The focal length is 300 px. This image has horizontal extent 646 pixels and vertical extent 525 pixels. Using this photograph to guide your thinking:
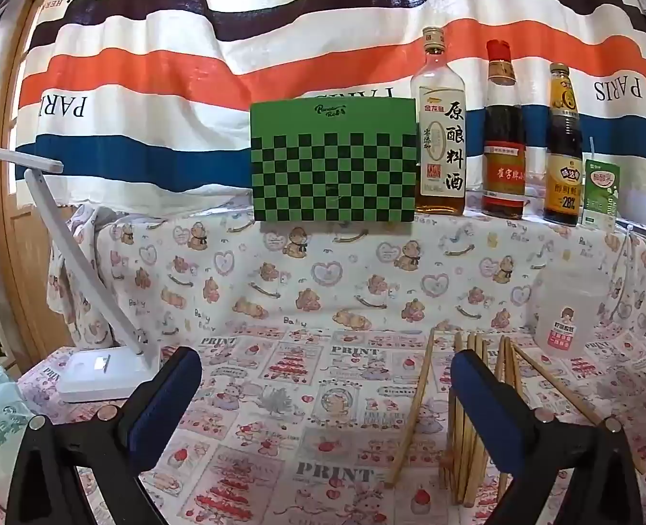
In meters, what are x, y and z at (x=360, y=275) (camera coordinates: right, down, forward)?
(0.045, 0.016, 0.345)

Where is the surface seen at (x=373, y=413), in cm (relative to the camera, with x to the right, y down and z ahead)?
(4.3, 12.8, 22.6)

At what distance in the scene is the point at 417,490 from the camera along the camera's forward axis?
0.146 metres

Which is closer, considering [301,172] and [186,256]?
[301,172]

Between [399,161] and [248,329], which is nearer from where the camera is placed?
[399,161]

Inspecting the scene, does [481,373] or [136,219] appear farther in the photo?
[136,219]

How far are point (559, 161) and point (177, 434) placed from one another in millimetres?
537

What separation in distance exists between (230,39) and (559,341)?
1.919 ft

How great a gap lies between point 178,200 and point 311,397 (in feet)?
0.991

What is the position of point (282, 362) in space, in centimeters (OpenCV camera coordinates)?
(-4.4, 10.8, 30.2)

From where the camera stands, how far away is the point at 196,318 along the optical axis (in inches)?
15.02

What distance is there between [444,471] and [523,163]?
14.19 inches

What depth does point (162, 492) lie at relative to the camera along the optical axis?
0.133m

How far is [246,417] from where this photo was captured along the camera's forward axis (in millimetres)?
220

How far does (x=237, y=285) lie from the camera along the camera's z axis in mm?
361

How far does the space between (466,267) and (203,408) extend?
1.066 feet

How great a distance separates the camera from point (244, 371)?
11.19 inches

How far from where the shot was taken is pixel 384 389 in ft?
0.841

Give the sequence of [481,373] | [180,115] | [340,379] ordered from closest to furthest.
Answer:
[481,373] < [340,379] < [180,115]

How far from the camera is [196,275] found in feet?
1.212

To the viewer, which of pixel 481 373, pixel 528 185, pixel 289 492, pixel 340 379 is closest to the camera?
pixel 481 373

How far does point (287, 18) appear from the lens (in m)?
0.289

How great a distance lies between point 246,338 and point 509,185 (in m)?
0.390
